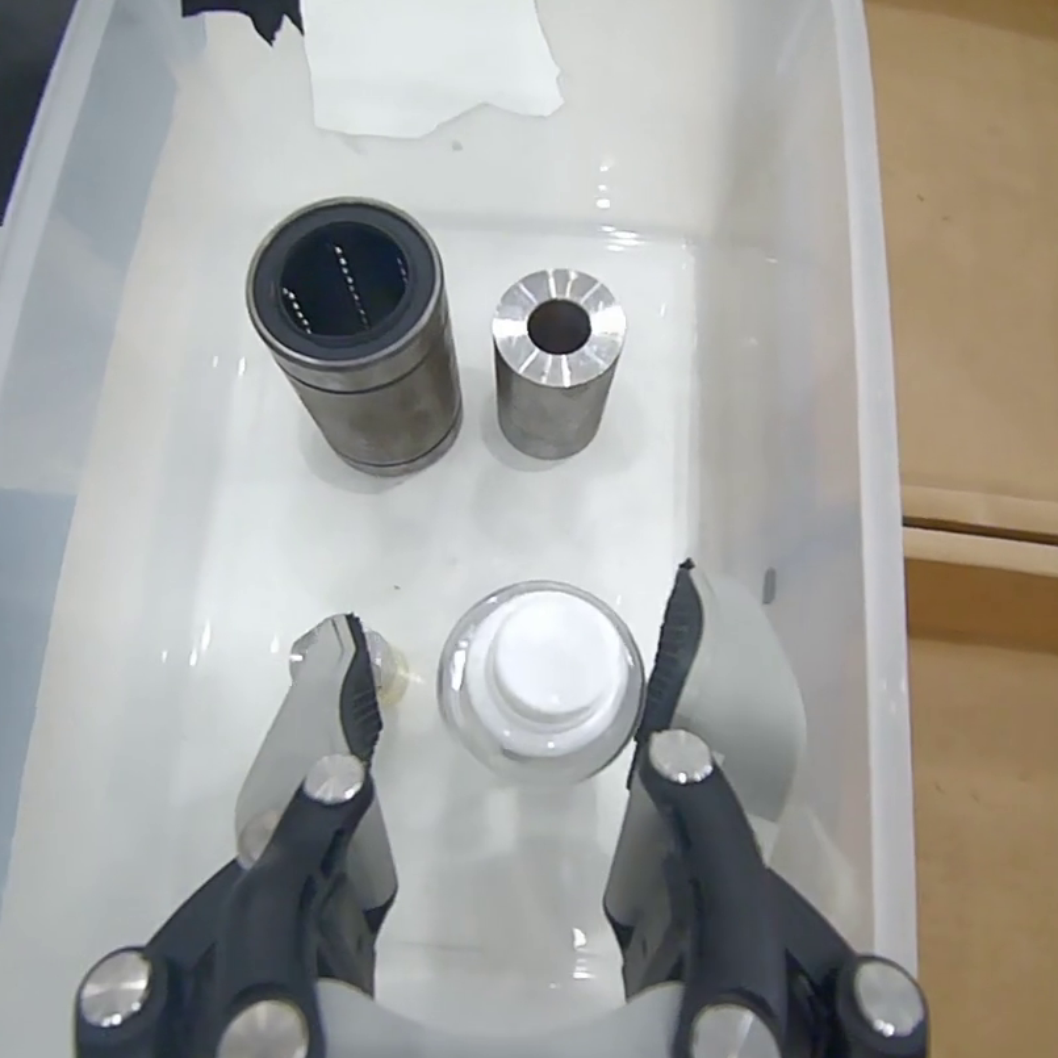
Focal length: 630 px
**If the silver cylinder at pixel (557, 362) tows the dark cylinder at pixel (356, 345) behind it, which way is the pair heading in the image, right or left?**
right

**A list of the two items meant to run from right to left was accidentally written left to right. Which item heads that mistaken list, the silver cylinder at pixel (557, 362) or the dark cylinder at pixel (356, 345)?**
the dark cylinder

